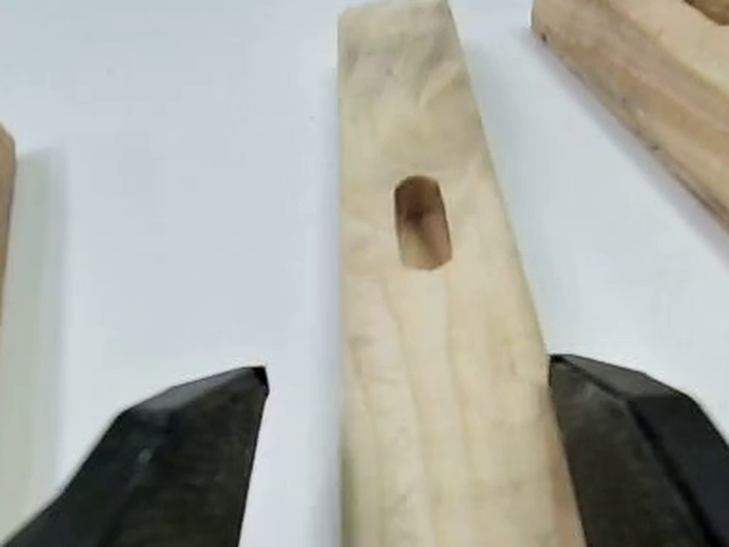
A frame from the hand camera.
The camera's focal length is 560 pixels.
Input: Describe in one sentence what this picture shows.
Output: A pale wooden bar with a rounded slot in it lies on a white surface between two dark gripper fingers, with parts of other wooden pieces at the left edge and top right.
Input: What's the camera's distance to the point at (420, 345)? [inches]
Output: ~4 inches
Input: What is the distance between the surface at (591, 486) and the surface at (317, 263), measured point to point? [inches]
Output: ~4 inches
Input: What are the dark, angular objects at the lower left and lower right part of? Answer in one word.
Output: Gripper
Input: Is the distance from the camera to the surface at (480, 308) smaller than the distance from the camera to the surface at (630, 268)? True or false?
Output: true
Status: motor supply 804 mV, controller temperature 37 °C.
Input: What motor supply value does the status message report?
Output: The motor supply is reported as 804 mV.
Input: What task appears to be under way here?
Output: Picking up a wooden piece
